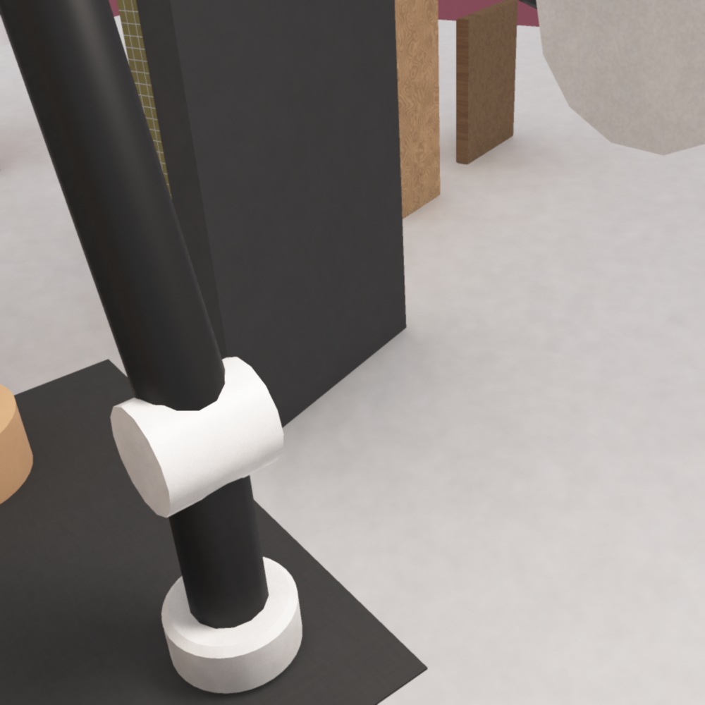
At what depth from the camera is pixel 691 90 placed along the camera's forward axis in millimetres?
161

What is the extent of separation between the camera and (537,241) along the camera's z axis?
2406mm

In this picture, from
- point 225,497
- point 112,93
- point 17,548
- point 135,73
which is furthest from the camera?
point 135,73

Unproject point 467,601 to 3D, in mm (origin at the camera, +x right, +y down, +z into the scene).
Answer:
(174, 377, 1333)

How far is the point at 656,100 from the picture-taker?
168mm

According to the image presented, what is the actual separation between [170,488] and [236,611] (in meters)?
0.102

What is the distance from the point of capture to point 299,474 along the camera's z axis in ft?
5.298

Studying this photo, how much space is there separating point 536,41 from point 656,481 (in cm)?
341.4

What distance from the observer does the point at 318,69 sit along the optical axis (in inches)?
60.53

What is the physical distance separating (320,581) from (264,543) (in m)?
0.049

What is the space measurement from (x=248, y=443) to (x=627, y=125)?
0.260 metres

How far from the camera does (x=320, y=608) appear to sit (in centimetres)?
50.4

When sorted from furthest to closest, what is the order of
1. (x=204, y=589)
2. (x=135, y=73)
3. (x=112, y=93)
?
(x=135, y=73) > (x=204, y=589) > (x=112, y=93)

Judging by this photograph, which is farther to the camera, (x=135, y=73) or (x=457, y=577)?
(x=135, y=73)

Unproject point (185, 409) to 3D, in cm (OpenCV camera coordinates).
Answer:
(-7.4, 2.5, 38.7)

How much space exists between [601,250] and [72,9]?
7.020 feet

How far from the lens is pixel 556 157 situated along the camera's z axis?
296.1 cm

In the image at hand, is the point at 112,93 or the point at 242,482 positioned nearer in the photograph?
the point at 112,93

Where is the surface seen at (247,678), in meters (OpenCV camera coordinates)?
(-0.054, 0.167, 0.451)

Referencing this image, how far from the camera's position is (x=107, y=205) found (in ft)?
1.180

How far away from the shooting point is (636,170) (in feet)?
9.217

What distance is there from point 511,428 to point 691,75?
156.4 centimetres
